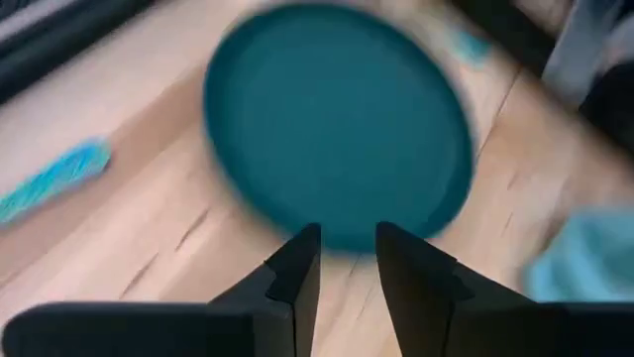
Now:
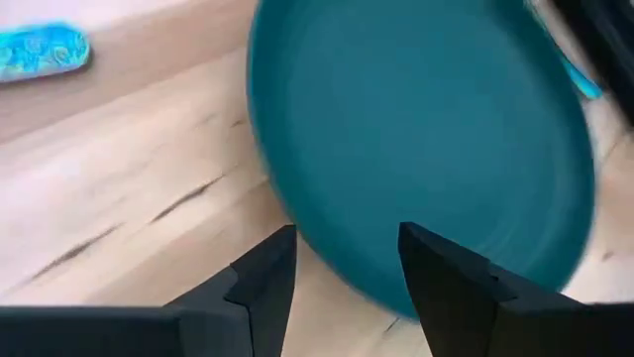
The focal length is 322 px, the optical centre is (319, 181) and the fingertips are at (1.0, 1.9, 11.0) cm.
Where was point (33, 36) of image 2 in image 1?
[76, 158]
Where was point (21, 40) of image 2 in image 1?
[70, 162]
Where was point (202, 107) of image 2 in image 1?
[186, 165]
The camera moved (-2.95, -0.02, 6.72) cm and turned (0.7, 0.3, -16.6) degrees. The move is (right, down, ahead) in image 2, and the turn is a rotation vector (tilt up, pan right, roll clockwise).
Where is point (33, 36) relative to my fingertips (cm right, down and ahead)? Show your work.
In image 1: (76, 158)
Lens distortion: small
Without the rotation = (76, 158) rotated by (-0.7, -0.3, 16.6) degrees = (90, 93)
Shift in x = 90 - 33 = 57 px
Pixels from centre = 90 - 319 = -229 px
Depth = (focal length * move right - pixels from centre * move ahead) / shift = (322 * (-2.95) - (-229) * 6.72) / 57 = (-949.9 - (-1538.88)) / 57 = 588.98 / 57 = 10.3 cm
Right of the camera: about -9.3 cm
Down from the camera: about -4.8 cm
Offset = (right, down, depth) - fingertips = (-9.3, -4.8, 10.3) - (1.0, 1.9, 11.0) = (-10.3, -6.7, -0.7) cm
Would closing now pinch that exact spot? no
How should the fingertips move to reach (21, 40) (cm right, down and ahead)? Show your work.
In image 1: (70, 162)
Lens distortion: small
Without the rotation = (70, 162) rotated by (-0.7, -0.3, 16.6) degrees = (83, 95)
Shift in x = 83 - 21 = 62 px
Pixels from centre = 83 - 319 = -236 px
Depth = (focal length * move right - pixels from centre * move ahead) / shift = (322 * (-2.95) - (-236) * 6.72) / 62 = (-949.9 - (-1585.92)) / 62 = 636.02 / 62 = 10.3 cm
Right of the camera: about -9.7 cm
Down from the camera: about -4.6 cm
Offset = (right, down, depth) - fingertips = (-9.7, -4.6, 10.3) - (1.0, 1.9, 11.0) = (-10.7, -6.5, -0.7) cm
Would closing now pinch that exact spot? no
